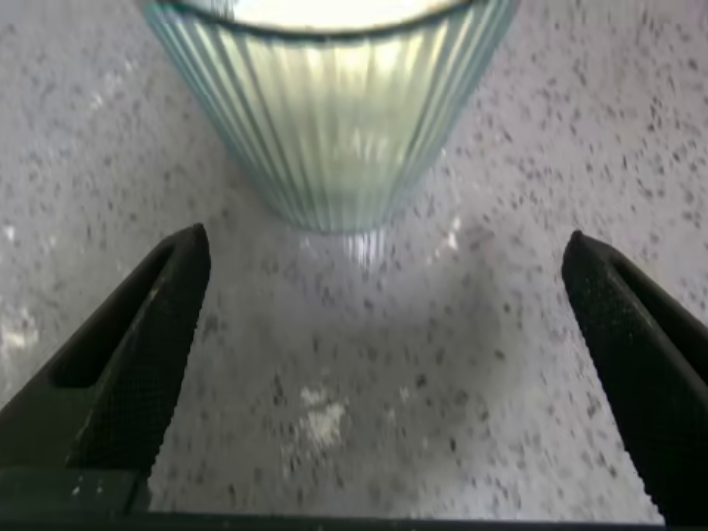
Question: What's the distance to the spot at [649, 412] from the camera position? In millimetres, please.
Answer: Roughly 88 millimetres from the viewpoint.

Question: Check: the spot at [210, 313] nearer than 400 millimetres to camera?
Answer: yes

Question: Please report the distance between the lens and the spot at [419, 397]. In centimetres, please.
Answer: The spot at [419, 397] sits about 15.9 centimetres away.

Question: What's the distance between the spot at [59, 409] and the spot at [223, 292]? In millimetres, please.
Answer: That's roughly 99 millimetres.

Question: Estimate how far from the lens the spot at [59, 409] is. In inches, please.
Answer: About 2.7 inches from the camera.

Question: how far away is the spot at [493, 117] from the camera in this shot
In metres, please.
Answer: I'd say 0.185 metres.

